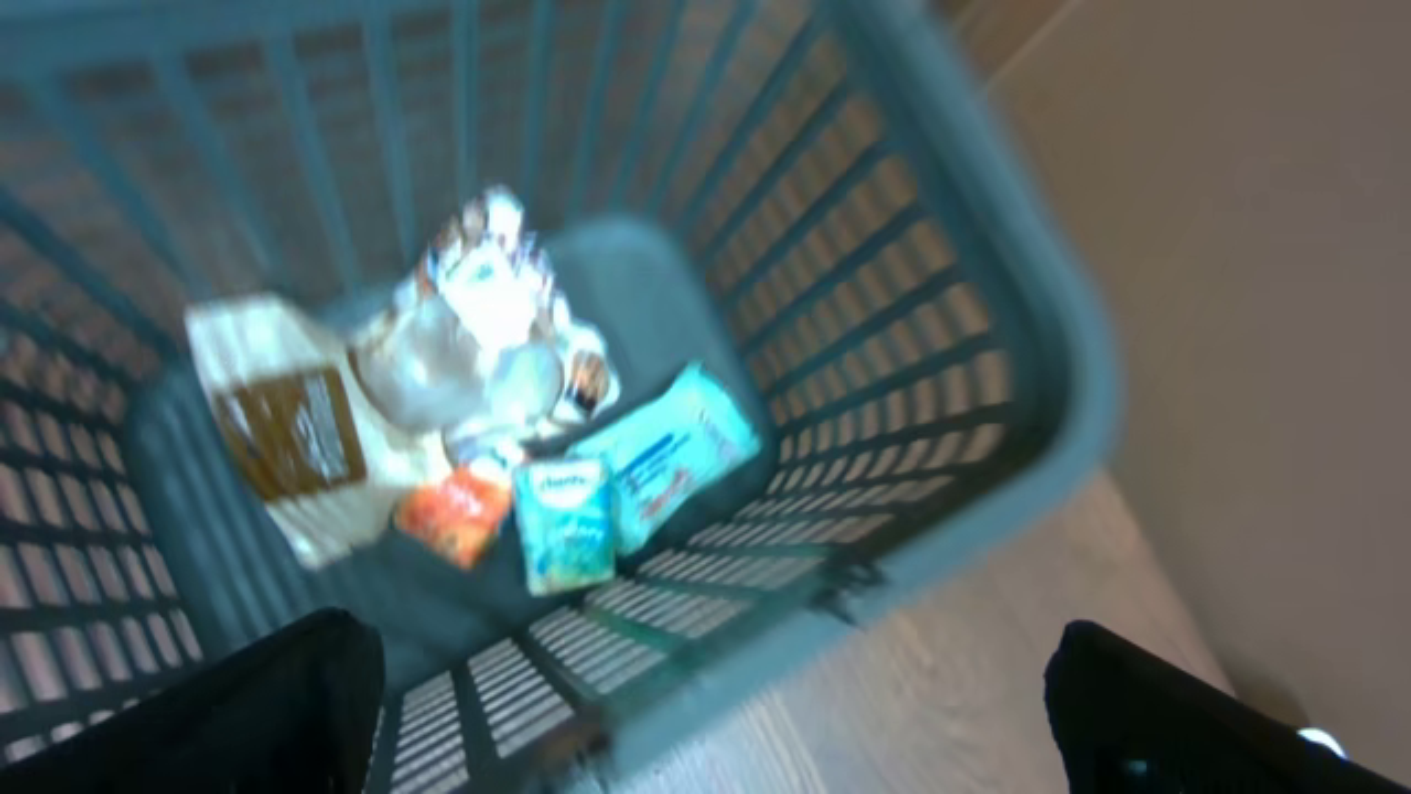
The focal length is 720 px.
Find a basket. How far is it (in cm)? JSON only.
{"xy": [746, 151], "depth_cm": 40.6}
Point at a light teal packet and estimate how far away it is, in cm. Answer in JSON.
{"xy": [684, 440], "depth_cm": 47.1}
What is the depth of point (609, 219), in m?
0.50
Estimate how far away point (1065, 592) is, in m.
0.60
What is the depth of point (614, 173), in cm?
44.6
